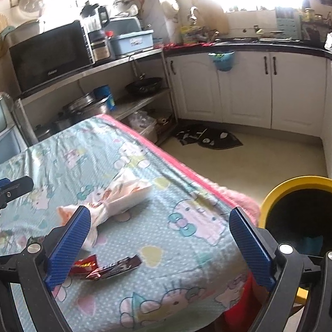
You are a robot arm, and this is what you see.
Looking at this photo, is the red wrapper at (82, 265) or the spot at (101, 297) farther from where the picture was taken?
red wrapper at (82, 265)

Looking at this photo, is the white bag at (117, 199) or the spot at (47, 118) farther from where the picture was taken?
spot at (47, 118)

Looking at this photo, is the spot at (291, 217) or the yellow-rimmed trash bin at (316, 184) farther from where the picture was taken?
spot at (291, 217)

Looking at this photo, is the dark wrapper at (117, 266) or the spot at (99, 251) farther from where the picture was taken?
spot at (99, 251)

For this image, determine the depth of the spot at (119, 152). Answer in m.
0.464

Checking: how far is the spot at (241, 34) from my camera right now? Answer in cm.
136.3

